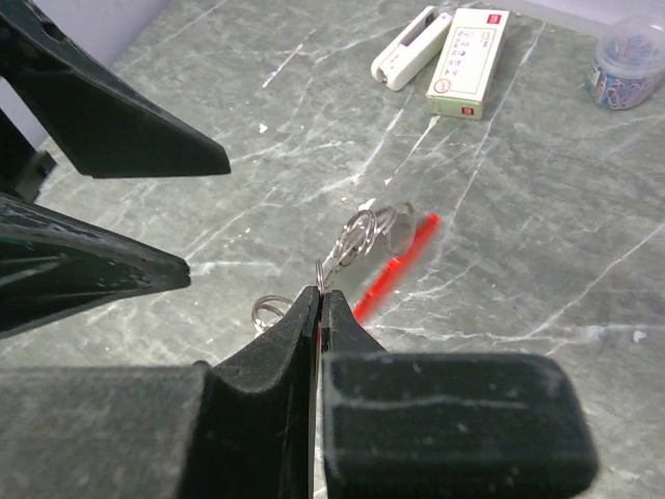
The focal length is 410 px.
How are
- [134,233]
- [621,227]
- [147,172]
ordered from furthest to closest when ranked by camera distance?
[134,233]
[621,227]
[147,172]

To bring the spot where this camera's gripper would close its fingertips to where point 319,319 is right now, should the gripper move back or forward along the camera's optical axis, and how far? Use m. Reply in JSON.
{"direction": "back", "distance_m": 0.035}

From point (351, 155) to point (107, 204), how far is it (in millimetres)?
335

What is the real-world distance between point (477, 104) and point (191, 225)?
344 mm

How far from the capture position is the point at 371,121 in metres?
0.465

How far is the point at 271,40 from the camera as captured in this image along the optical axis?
0.556 metres

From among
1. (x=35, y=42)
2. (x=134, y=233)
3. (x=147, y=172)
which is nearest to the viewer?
(x=35, y=42)

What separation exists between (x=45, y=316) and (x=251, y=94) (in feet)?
1.464

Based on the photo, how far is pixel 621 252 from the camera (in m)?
0.347

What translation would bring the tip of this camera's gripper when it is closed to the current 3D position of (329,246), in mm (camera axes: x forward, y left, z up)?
(277, 8, 17)

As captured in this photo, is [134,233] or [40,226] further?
[134,233]

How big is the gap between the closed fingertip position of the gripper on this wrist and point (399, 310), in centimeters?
24.6

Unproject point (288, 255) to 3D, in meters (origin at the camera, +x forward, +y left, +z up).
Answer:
(0.437, 0.055, -0.009)

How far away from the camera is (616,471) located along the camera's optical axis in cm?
29.9

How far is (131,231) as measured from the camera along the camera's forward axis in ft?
1.677

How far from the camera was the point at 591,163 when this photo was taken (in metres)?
0.379

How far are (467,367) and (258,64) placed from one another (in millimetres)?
585

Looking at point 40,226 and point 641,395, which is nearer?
point 40,226

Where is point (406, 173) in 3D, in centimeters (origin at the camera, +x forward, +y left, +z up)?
(43.0, -7.0, 7.7)

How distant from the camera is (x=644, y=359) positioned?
0.317 m

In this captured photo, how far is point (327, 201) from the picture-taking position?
1.462ft

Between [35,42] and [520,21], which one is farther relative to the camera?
[520,21]

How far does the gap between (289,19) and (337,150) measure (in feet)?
0.771

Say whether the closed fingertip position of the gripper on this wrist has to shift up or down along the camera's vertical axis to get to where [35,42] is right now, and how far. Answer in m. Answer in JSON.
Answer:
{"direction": "up", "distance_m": 0.093}

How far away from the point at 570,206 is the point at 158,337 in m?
0.440

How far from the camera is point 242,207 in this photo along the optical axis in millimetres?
475

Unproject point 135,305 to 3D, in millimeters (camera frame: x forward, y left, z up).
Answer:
(471, 238, -68)
